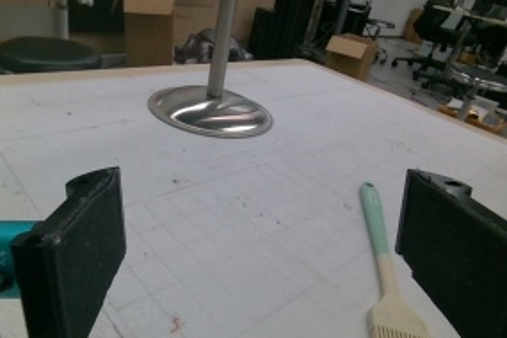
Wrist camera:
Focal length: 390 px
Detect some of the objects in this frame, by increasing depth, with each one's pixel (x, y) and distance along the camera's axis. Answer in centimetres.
- cardboard box: [189, 20], 281.5 cm
- cardboard box: [353, 56], 282.7 cm
- cardboard box: [410, 34], 421.9 cm

